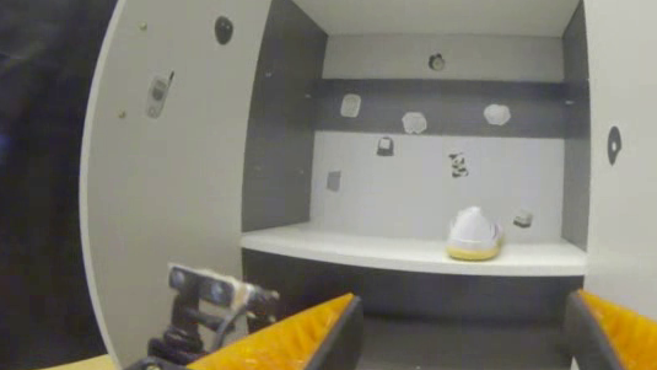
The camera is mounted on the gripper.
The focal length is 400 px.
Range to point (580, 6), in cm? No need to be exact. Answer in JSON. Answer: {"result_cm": 48}
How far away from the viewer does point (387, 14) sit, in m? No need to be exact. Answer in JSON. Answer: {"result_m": 0.68}
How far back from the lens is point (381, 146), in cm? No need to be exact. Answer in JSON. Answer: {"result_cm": 80}
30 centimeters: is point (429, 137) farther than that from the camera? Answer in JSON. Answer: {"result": true}
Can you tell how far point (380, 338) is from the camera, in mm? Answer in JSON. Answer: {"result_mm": 598}
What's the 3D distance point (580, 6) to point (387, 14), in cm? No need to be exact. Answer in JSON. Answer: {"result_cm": 36}
